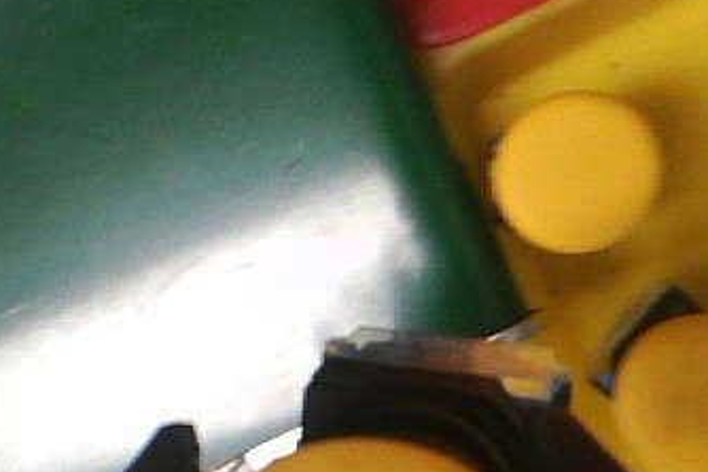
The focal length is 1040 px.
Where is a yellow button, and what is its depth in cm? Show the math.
Location: (575, 174)
Edges: (516, 232), (636, 112)
Span in the image = sqrt((636 - 516)^2 + (232 - 112)^2) = 170 px
True span ≈ 3.9 cm
Depth = focal length * true span / span in the image = 1040 * 3.9 / 170 = 23.9 cm
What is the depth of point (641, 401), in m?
0.242
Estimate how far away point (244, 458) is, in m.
0.264
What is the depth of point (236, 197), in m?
0.263
